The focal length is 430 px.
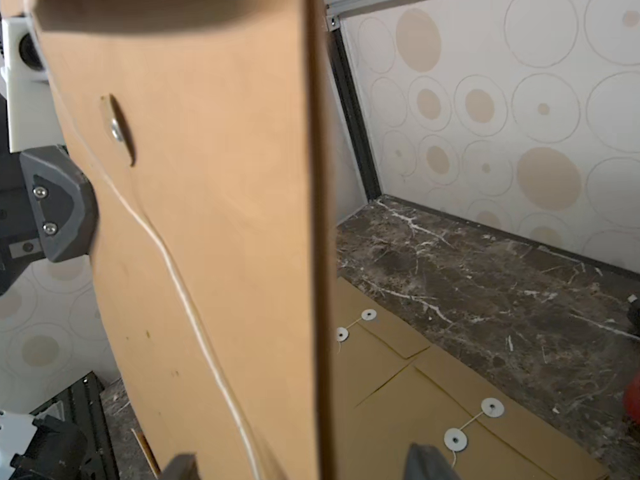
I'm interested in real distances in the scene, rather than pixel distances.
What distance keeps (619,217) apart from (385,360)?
0.39 m

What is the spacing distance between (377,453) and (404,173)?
611 mm

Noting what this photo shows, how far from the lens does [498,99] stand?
702 mm

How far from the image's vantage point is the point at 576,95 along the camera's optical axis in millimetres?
603

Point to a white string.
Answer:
(215, 367)

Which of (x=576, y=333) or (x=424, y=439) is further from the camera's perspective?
(x=576, y=333)

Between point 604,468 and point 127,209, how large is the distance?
0.50 m

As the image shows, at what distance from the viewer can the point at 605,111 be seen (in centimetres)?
58.5

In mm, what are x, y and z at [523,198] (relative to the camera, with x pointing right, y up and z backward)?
(353, 69, -757)

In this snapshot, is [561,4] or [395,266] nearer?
[561,4]

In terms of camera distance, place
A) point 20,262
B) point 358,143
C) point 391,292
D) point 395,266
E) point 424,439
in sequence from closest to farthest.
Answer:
point 20,262, point 424,439, point 391,292, point 395,266, point 358,143

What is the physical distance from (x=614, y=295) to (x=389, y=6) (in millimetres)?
573

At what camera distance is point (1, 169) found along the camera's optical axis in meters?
0.25

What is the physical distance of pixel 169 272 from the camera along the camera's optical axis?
0.14 metres

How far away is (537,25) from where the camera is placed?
1.947 ft

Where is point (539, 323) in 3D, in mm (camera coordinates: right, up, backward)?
(303, -107, -610)

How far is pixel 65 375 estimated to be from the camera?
0.81 m

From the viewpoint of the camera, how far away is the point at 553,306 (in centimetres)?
62.5
